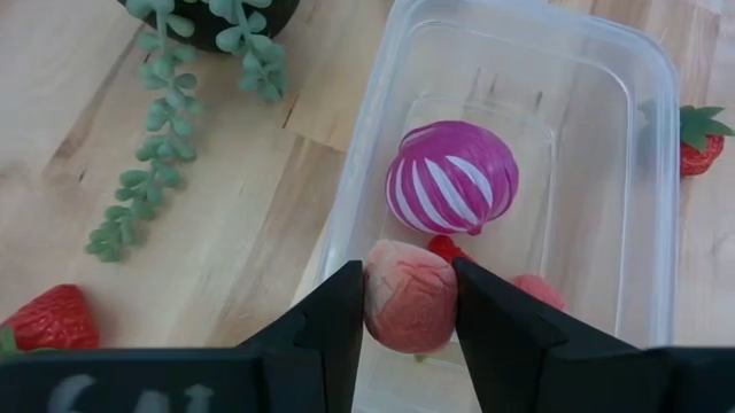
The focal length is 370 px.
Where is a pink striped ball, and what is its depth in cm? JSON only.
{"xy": [453, 171], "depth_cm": 13.4}
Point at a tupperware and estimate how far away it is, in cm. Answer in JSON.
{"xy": [519, 67], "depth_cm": 20.9}
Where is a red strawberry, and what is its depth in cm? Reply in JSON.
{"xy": [52, 322], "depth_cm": 13.5}
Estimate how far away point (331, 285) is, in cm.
8.6
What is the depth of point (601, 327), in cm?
17.8
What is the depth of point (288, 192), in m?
0.181
